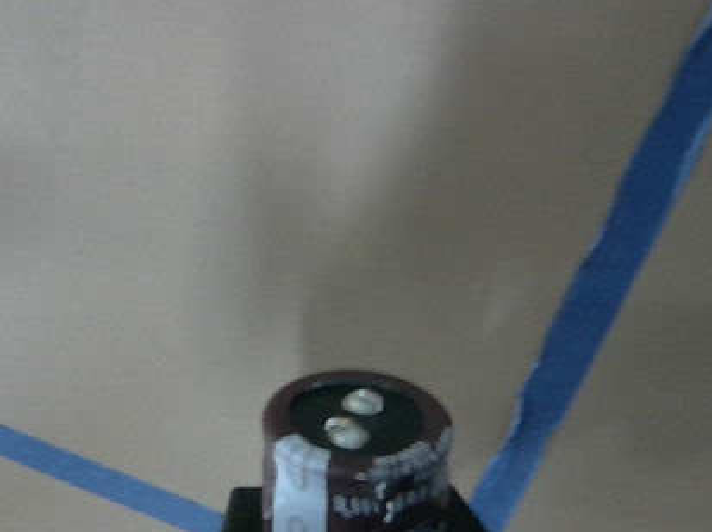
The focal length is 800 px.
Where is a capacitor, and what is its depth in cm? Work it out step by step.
Pixel: (357, 441)
Opposite edges: (264, 514), (445, 514)
Span in pixels = 445 - 264 = 181 px
Physical span ≈ 2.8 cm
Distance = focal length * physical span / span in pixels = 800 * 2.8 / 181 = 12.4 cm
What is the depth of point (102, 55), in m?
0.16
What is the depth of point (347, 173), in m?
0.16
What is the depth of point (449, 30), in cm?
14.6
